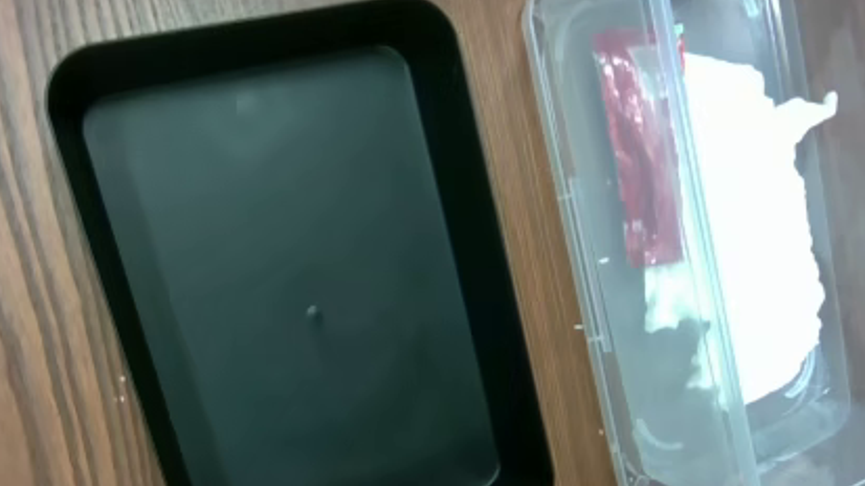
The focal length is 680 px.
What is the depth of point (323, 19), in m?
0.321
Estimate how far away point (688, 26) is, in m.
0.399
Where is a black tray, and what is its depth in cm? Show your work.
Pixel: (271, 147)
Edges: (126, 355), (499, 236)
Apparent size = √((499 - 126)² + (355 - 236)²) = 392 px
True size ≈ 19.5 cm
Distance from the camera = focal length × true size / apparent size = 680 × 19.5 / 392 = 33.8 cm
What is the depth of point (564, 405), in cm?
40.4
